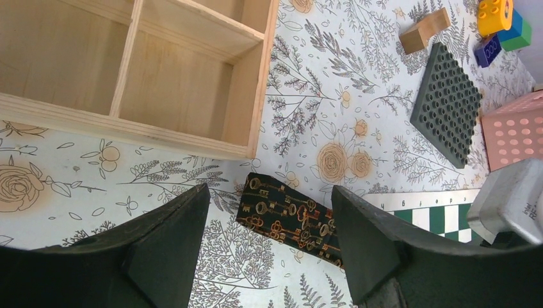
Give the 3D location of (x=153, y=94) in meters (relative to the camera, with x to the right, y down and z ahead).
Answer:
(-0.082, -0.044, 0.190)

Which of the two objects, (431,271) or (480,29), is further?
(480,29)

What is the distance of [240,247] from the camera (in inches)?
8.75

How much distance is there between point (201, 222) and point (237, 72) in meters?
0.122

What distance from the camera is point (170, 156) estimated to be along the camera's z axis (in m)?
0.197

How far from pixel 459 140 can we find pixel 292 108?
270 millimetres

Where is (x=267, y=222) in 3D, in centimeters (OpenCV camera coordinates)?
(-0.4, 4.9, 20.7)

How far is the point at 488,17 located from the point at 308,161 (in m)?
0.417

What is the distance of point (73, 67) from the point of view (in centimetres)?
16.6

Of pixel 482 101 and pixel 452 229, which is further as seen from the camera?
pixel 482 101

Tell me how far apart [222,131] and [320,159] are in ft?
0.337

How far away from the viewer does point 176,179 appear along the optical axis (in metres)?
0.198

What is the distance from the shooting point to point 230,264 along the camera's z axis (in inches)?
8.57

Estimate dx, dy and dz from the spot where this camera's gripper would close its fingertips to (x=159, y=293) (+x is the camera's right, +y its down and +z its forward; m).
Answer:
(-0.033, 0.024, -0.064)

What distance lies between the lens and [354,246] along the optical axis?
0.108m

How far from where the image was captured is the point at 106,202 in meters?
0.176

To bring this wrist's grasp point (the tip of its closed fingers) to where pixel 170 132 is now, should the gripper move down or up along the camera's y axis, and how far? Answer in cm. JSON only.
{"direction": "up", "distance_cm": 3.2}

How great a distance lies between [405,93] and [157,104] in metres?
0.289

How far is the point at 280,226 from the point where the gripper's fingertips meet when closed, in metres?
0.072

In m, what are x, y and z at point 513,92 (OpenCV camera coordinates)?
(0.450, -0.121, 0.508)

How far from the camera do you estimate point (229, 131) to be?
0.658ft

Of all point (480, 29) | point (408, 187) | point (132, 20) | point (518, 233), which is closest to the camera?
point (518, 233)

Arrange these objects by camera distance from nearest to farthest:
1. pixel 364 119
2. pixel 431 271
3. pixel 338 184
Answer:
1. pixel 431 271
2. pixel 338 184
3. pixel 364 119

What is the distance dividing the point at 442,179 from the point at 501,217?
0.954 ft

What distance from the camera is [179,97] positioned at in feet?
0.651

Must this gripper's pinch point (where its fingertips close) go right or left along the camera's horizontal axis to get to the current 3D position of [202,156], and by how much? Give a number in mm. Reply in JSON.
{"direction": "left", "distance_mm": 50}

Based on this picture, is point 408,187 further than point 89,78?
Yes
